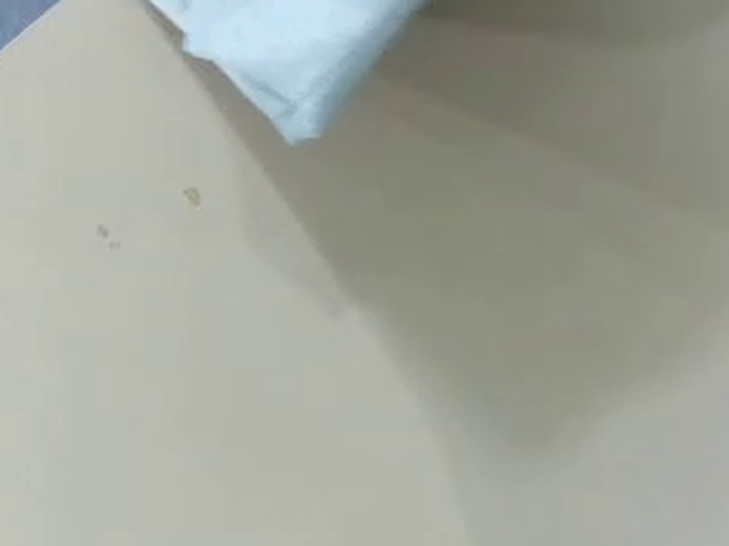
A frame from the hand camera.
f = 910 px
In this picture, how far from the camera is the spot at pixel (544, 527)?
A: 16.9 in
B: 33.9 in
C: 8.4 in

A

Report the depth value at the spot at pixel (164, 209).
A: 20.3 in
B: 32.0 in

A

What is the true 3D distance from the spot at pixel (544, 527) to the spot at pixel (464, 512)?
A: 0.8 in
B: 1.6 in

B

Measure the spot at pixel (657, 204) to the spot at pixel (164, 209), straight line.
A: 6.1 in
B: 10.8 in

B

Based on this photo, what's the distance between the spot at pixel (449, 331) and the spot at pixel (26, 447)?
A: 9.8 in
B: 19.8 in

A

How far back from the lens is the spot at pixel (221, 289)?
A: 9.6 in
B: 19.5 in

B

